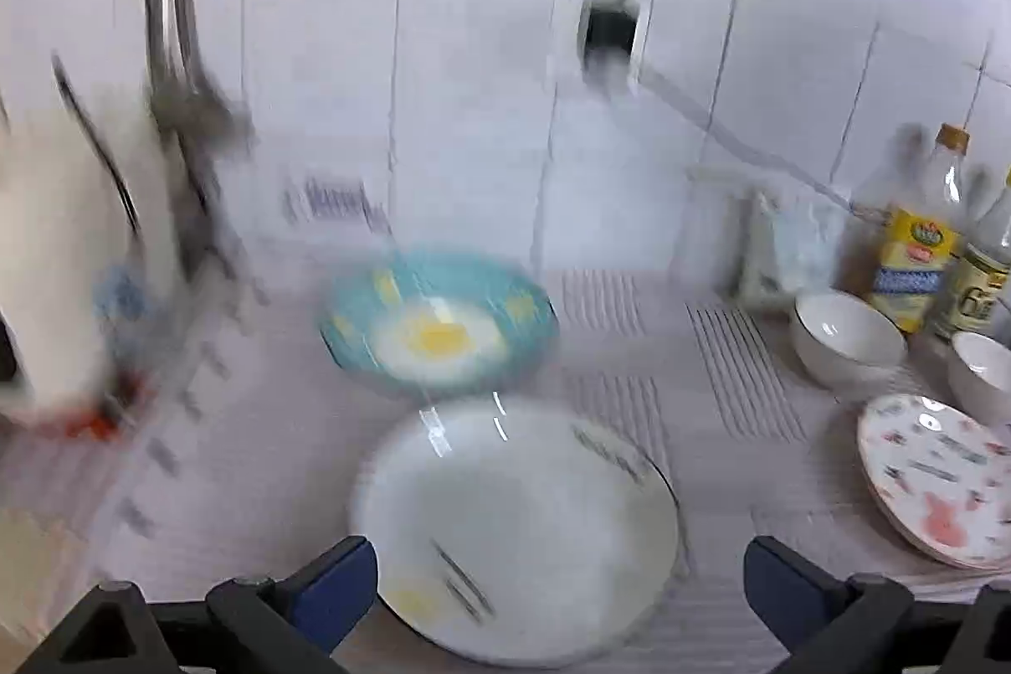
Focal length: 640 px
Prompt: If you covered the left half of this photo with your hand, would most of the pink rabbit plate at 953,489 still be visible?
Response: yes

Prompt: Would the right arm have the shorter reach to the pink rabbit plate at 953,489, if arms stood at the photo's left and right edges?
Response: yes

